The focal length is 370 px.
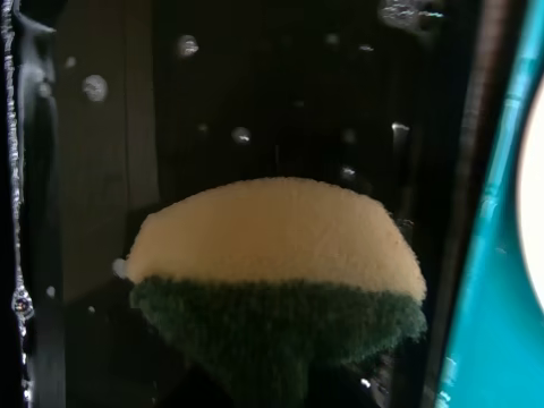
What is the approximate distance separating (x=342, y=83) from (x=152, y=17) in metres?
0.08

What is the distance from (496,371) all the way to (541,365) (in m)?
0.02

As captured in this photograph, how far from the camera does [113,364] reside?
0.18m

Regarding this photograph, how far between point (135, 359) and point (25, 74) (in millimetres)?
139

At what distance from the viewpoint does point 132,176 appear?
0.16 m

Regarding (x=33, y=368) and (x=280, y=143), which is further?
(x=33, y=368)

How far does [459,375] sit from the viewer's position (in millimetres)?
143

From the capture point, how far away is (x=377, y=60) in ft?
0.44

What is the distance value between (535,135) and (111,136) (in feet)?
0.52

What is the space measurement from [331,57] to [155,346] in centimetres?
14.6

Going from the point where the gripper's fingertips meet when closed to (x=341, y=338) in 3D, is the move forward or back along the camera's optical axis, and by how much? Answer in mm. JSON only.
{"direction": "back", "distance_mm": 23}

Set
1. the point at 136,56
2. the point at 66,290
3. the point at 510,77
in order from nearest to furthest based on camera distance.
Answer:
the point at 510,77 < the point at 136,56 < the point at 66,290

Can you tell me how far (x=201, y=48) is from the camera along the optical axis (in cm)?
14.6

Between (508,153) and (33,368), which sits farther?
(33,368)

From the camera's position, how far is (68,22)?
0.503ft

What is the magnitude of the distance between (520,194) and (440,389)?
3.22 inches

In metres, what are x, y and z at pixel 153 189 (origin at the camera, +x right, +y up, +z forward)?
(-0.051, 0.006, 0.157)

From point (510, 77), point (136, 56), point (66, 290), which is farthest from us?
point (66, 290)

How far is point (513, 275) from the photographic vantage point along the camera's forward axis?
0.13 m

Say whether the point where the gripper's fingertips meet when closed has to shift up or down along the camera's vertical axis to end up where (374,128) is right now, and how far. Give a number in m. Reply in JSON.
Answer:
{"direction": "up", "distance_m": 0.062}

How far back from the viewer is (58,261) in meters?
0.17

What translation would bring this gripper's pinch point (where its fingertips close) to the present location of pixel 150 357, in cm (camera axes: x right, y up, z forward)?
(-5.5, -3.8, 7.6)

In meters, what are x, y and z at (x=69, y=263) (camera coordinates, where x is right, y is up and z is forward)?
(-0.096, -0.028, 0.174)

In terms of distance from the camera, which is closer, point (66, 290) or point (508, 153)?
point (508, 153)

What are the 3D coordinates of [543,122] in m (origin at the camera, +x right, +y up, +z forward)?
(0.083, 0.025, 0.113)

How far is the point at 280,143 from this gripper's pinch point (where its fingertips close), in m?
0.08

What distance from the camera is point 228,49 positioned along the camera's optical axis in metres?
0.14
